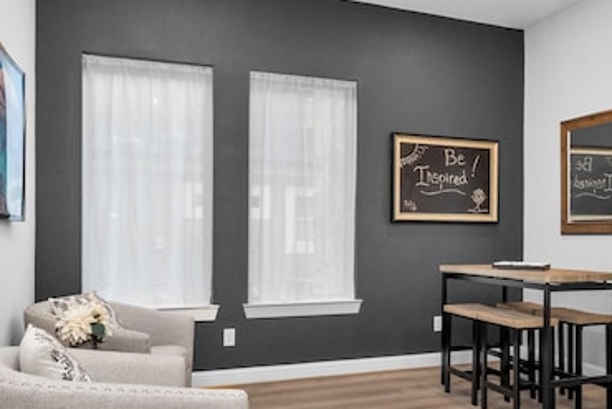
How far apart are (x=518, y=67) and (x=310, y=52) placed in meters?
1.86

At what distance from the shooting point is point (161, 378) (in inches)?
101

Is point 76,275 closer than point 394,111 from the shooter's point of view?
Yes

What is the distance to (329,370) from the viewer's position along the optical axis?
463 cm

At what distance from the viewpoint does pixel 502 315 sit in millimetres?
3585

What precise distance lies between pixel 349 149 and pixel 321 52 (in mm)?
739

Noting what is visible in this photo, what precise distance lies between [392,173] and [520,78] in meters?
1.48

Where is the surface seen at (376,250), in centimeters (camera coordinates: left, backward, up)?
(-55, -483, -36)

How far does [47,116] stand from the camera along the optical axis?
420 cm

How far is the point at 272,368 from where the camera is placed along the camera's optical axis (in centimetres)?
449

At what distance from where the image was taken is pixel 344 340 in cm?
470

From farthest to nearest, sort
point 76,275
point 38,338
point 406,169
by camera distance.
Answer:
point 406,169, point 76,275, point 38,338

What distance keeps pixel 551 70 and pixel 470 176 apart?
1051 mm

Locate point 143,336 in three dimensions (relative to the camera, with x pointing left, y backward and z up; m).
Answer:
(0.79, -3.12, -0.65)

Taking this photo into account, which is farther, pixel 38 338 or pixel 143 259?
pixel 143 259

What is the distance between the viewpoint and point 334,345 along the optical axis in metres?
4.67

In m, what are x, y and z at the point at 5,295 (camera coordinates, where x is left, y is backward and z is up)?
(1.41, -3.08, -0.44)

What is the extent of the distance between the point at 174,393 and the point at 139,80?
122 inches

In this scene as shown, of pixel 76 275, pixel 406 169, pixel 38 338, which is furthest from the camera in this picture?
pixel 406 169

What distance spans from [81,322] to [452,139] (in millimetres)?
3270

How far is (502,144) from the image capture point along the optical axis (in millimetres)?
5201

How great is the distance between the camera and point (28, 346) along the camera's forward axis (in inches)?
80.2
